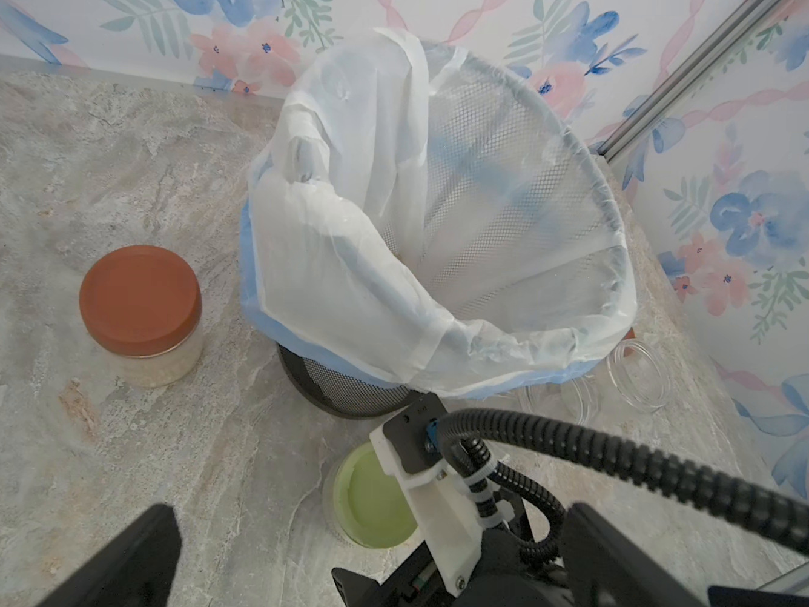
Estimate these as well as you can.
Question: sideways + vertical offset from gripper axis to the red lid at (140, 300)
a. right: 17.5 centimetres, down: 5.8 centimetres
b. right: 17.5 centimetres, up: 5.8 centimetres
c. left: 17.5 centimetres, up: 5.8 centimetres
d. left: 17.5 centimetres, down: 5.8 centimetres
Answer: d.

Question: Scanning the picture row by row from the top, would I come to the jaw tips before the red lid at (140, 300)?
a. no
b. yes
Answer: a.

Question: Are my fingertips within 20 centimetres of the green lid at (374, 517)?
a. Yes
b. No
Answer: b.

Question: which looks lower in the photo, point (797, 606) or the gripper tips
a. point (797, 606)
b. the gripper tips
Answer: a.

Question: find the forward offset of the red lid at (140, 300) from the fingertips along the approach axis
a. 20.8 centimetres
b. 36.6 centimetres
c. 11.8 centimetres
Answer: a.

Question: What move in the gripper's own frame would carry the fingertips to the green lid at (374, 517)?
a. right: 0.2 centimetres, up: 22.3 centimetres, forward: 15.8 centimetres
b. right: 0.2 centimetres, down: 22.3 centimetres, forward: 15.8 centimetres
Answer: b.

